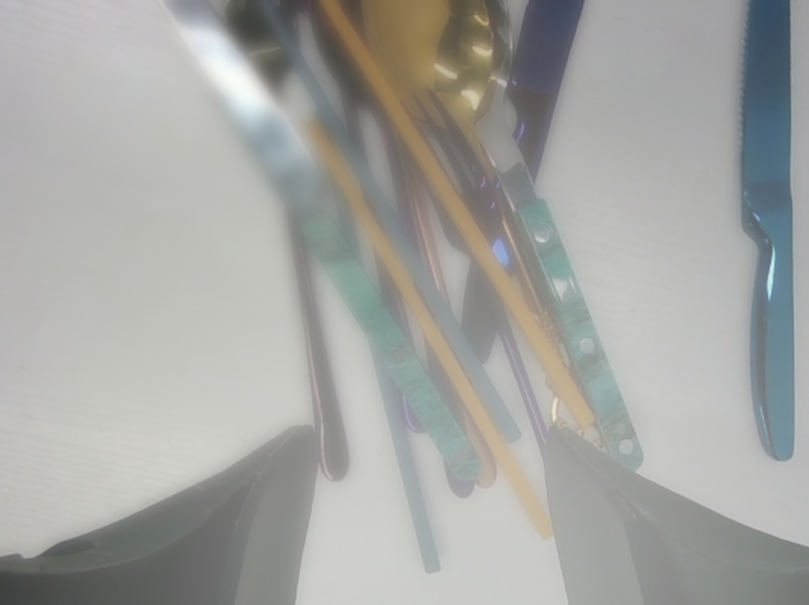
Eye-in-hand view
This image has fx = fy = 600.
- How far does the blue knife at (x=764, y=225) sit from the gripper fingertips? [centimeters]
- 17.2 cm
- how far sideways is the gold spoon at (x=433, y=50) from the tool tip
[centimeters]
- right 0.1 cm
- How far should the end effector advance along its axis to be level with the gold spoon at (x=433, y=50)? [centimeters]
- 11.8 cm
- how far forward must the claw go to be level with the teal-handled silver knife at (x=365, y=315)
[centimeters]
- 7.1 cm
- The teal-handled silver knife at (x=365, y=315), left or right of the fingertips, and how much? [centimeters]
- left 2.3 cm
